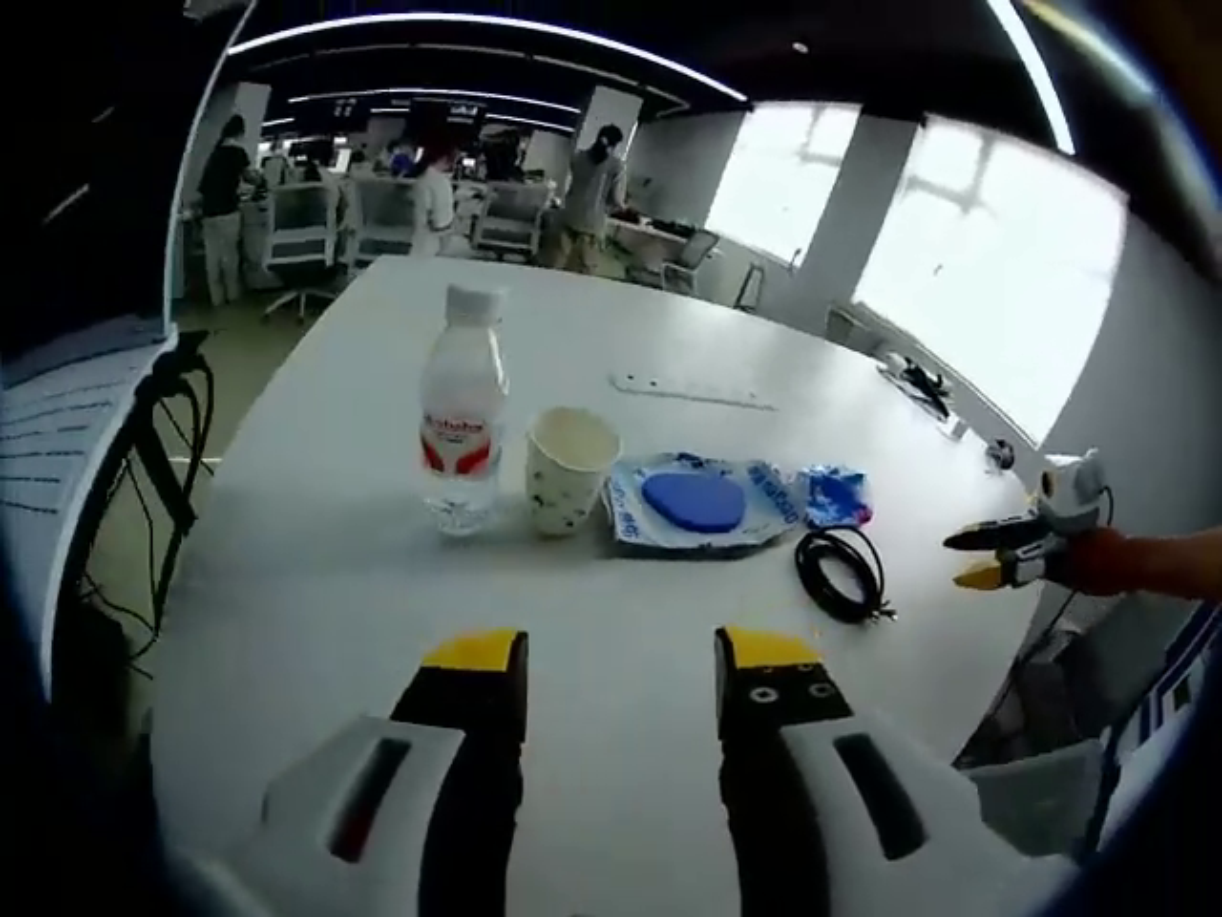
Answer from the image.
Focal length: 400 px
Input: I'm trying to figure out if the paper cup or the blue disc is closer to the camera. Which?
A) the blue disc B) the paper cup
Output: B
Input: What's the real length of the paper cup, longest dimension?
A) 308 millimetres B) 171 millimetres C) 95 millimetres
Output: C
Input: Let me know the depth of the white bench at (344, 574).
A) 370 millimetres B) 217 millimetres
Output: B
